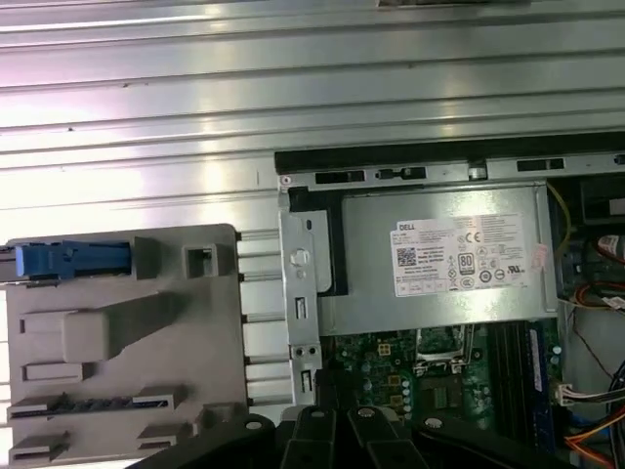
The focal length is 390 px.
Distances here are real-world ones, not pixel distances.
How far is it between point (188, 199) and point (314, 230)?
212 mm

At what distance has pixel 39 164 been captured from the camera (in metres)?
0.38

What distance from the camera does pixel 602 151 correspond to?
21.5 centimetres

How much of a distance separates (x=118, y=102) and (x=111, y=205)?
10.3 cm

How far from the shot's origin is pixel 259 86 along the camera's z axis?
38.3cm

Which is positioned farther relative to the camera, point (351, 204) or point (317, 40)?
point (317, 40)

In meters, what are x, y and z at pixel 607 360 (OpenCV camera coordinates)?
(0.294, 0.120, 0.379)

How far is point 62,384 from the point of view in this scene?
356 millimetres

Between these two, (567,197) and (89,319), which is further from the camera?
(567,197)

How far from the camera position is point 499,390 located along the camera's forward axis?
0.35 m

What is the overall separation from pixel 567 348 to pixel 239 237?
1.094 feet

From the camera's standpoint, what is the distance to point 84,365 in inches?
13.87

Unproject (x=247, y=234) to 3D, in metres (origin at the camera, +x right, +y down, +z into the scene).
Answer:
(-0.061, -0.004, 0.376)

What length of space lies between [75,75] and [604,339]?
1.921ft

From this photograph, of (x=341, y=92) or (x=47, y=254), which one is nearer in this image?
(x=47, y=254)

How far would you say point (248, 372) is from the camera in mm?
370

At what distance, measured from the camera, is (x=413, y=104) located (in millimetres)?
386

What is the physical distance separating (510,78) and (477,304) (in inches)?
11.17

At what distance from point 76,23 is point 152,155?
155mm

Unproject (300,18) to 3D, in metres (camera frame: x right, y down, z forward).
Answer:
(-0.010, -0.222, 0.387)

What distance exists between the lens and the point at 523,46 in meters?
0.39

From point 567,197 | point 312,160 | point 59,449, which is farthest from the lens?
point 59,449

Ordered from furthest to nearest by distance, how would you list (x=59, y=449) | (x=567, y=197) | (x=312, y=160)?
(x=59, y=449) → (x=567, y=197) → (x=312, y=160)
